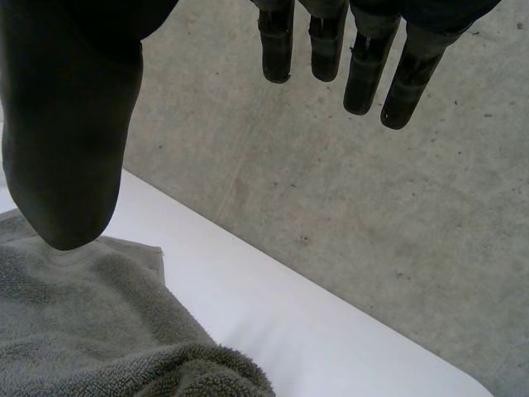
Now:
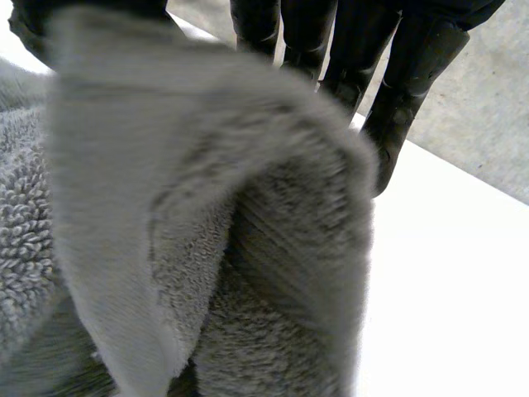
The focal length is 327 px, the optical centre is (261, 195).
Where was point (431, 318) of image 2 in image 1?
out of view
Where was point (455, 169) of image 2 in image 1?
[354, 310]
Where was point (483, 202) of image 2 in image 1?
[376, 337]
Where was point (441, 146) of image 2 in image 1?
[343, 291]
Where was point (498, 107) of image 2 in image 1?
[376, 265]
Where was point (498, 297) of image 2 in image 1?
out of view
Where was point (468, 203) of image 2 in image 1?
[366, 339]
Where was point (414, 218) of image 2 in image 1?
[331, 356]
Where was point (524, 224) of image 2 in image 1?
[405, 354]
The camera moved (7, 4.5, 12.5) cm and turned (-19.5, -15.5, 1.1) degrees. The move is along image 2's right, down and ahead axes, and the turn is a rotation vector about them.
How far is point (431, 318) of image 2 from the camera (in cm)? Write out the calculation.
Same point in image 1: out of view, so can't triangulate
Depth by eye ≈ 30.8 cm
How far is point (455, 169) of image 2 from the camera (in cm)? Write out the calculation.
Same point in image 1: (354, 310)
Lens distortion: small
Corrected for the turn = (354, 310) rotated by (19.5, 15.5, -1.1) degrees = (453, 197)
Parallax in y = 197 - 169 = 28 px
Pixels from centre = 197 - 195 = 2 px
Depth = (focal length · move down - pixels from centre · move ahead) / parallax = (327 · 4.5 - 2 · 12.5) / 28 = (1471.5 - 25) / 28 = 1446.5 / 28 = 51.7 cm
